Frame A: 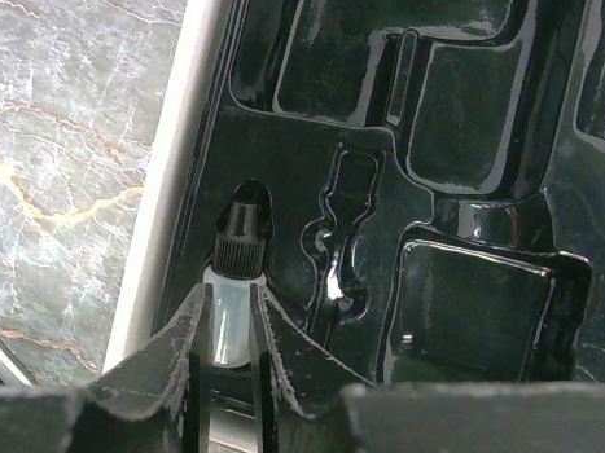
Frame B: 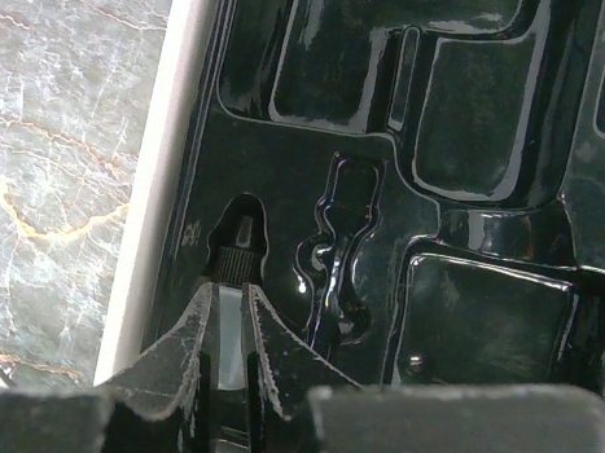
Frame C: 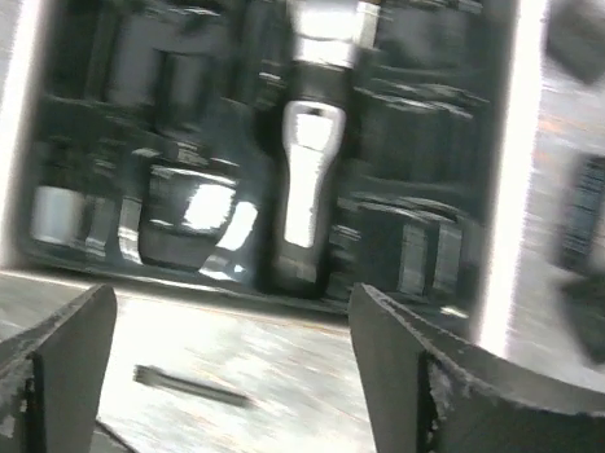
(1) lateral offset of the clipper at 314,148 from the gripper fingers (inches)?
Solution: 1.7 to the right
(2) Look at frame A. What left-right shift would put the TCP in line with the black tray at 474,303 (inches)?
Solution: 2.9 to the right
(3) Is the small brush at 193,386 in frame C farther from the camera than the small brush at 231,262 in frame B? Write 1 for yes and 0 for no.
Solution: 1
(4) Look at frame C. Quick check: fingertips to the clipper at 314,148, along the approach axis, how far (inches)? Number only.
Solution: 5.0
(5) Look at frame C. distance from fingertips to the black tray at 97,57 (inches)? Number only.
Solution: 9.4
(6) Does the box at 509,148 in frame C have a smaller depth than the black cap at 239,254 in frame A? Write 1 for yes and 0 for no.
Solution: 0
